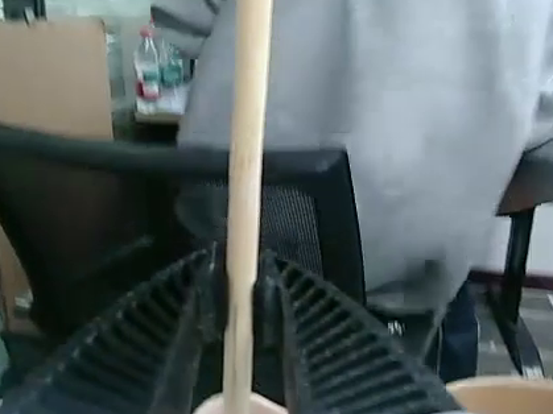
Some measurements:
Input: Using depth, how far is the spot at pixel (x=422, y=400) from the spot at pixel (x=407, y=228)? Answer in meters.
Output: 0.465 m.
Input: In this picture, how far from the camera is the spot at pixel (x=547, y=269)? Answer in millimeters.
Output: 2162 mm.
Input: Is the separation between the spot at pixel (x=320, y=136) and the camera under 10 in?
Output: No.
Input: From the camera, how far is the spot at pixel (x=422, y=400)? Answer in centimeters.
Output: 8.8 cm.
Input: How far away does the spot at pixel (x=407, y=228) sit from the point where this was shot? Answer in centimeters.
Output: 54.2 cm.
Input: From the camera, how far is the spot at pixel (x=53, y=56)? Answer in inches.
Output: 49.6 in.
